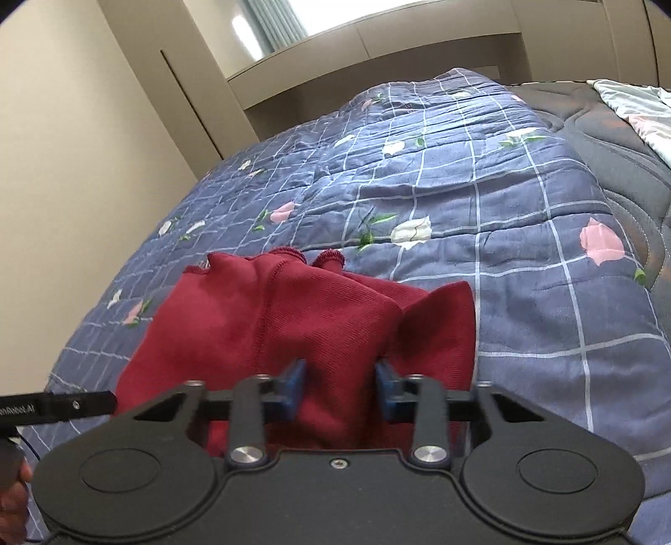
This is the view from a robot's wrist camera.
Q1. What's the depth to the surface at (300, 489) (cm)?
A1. Roughly 4.7 centimetres.

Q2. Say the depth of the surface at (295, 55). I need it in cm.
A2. It's 112.4 centimetres away.

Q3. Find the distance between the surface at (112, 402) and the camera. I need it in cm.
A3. 17.9 centimetres from the camera.

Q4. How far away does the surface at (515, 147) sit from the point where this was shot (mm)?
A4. It's roughly 304 millimetres from the lens.

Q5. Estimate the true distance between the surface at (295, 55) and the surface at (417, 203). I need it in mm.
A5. 1292 millimetres or so.

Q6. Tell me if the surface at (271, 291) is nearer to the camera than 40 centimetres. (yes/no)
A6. Yes

